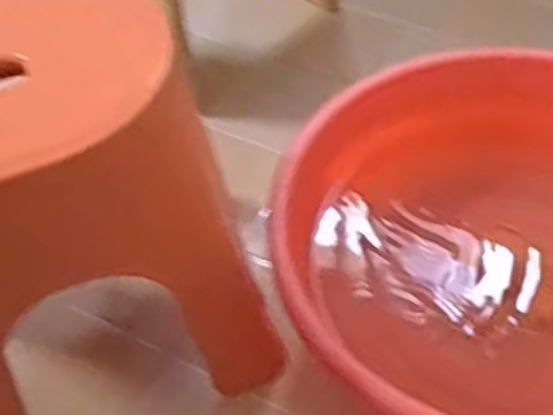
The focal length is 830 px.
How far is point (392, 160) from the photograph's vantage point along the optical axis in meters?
0.900

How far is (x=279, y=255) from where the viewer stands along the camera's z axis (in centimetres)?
71.6

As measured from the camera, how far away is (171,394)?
2.622ft

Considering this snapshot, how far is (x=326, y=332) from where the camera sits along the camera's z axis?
693mm

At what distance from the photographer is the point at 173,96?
24.30 inches

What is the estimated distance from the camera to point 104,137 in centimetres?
58.7

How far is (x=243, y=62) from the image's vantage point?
110.6cm

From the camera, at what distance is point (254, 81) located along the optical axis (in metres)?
1.112

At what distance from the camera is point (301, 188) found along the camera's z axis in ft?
2.719

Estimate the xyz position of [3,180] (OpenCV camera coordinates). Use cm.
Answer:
(-18.3, -1.7, 56.1)
